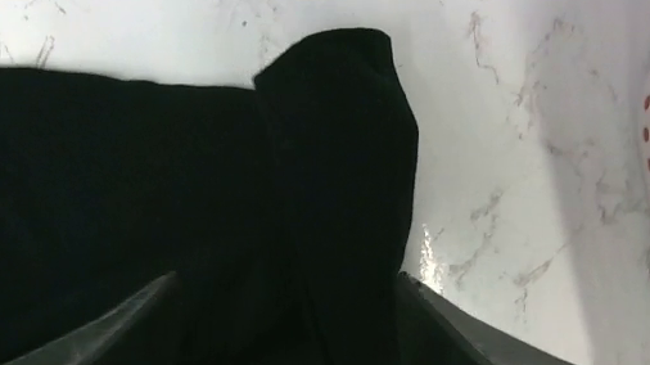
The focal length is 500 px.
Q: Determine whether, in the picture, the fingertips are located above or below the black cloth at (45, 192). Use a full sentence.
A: In the picture, the fingertips are below the black cloth at (45, 192).
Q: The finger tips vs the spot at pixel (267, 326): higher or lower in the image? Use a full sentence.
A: The finger tips are higher in the image.
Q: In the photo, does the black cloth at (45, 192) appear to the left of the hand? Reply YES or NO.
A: YES.
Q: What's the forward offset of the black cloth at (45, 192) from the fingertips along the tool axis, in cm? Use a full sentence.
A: Only counting the approach direction, the black cloth at (45, 192) is forward of the fingertip plane by 6.8 cm.
